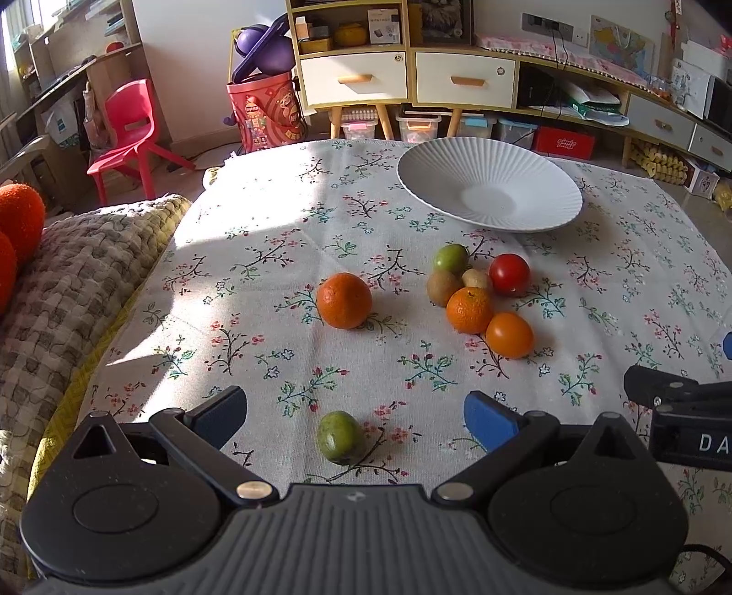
How far apart, point to point, are the surface at <568, 202> and the surface at <261, 449> (centimetres)? Leave out the unit.
36.8
How far apart, point to point, are the surface at <462, 316> and the surface at <588, 251> (centimetres)? Leave out the unit.
19.9
How far apart, point to point, are the surface at <210, 40> and the surface at <295, 122> (centimetres)? Leave out the unit.
60.3
Give me the range from the camera to the surface at <261, 449>. Report lengths in centimetres. Leave out the unit.
20.0
Which is at less depth: the surface at <210, 40> or the surface at <588, 251>?
surface at <588, 251>
Does the surface at <295, 122> or the surface at <83, 338> sit farther from the camera?
surface at <295, 122>
